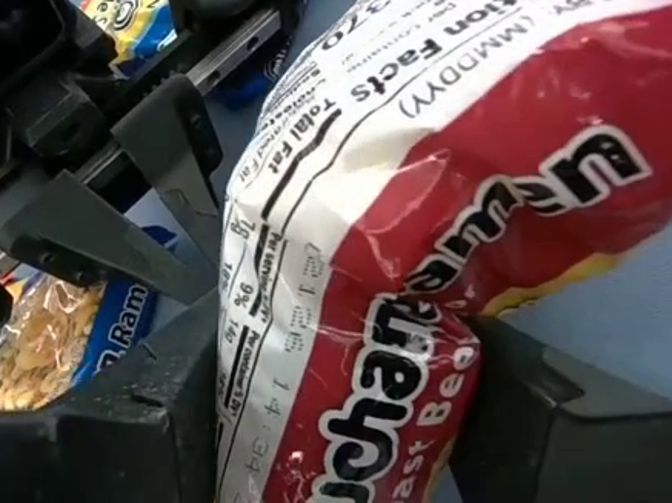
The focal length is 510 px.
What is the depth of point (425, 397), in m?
0.07
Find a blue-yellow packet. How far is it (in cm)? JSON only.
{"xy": [74, 326], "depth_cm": 19.5}
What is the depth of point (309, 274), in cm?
7.1
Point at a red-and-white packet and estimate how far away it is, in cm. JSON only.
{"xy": [532, 94], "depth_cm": 6.0}
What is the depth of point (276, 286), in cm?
7.4
